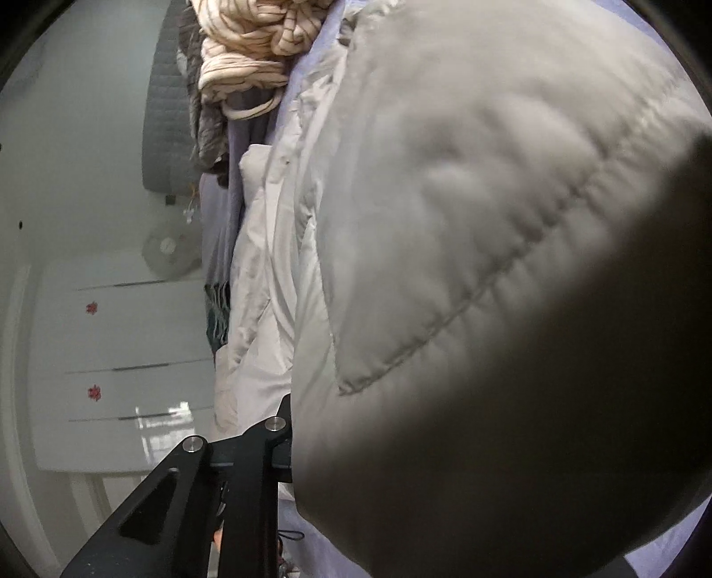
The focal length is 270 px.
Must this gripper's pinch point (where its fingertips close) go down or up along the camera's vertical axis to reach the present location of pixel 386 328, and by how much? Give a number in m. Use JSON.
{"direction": "up", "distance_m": 0.030}

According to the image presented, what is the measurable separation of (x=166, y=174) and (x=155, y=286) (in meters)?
0.88

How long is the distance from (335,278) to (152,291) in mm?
2216

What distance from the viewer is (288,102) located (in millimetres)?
364

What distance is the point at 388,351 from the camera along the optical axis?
6.5cm

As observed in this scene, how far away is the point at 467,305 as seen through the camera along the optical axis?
53 mm

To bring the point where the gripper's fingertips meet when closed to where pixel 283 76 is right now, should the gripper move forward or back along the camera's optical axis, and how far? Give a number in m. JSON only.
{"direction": "forward", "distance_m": 0.221}

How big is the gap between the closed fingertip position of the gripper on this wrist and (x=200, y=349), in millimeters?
2044

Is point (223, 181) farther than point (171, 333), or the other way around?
point (171, 333)

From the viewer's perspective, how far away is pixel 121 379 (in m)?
1.35

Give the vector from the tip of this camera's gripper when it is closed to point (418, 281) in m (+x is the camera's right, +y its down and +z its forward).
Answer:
(0.015, -0.041, -0.069)

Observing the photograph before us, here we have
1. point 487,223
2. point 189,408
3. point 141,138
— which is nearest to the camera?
point 487,223

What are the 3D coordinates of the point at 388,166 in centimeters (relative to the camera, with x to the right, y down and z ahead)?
(1.1, -3.7, 6.8)

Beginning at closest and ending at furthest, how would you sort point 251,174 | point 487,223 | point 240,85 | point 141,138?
point 487,223 → point 251,174 → point 240,85 → point 141,138

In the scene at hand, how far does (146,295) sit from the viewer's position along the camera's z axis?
1.67m

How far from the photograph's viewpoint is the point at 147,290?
5.545 feet

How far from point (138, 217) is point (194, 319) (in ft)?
2.96

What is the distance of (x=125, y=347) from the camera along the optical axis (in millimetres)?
1447

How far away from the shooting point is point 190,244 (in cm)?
184.1

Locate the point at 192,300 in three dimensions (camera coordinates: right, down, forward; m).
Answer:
(-1.229, -0.016, 1.928)

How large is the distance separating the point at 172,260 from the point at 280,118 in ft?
6.15

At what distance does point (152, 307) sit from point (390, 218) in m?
2.19

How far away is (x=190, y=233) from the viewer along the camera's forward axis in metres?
1.78

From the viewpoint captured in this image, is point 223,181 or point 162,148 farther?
point 162,148

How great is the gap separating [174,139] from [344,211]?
1707mm

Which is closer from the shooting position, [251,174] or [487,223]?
[487,223]

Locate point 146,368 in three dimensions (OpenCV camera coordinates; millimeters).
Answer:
(-1415, 463, 1506)
